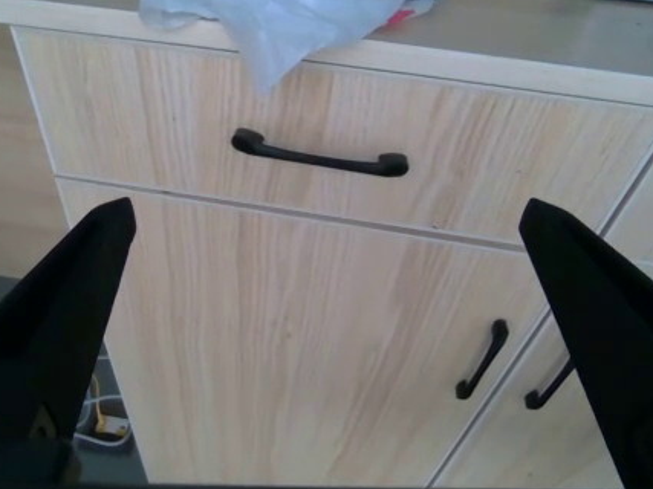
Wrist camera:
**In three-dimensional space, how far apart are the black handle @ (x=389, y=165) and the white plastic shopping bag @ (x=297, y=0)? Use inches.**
Somewhere around 5.1 inches.

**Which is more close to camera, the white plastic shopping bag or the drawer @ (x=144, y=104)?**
The white plastic shopping bag is the nearer one.

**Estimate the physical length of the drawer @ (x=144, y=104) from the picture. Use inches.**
Approximately 17.0 inches.

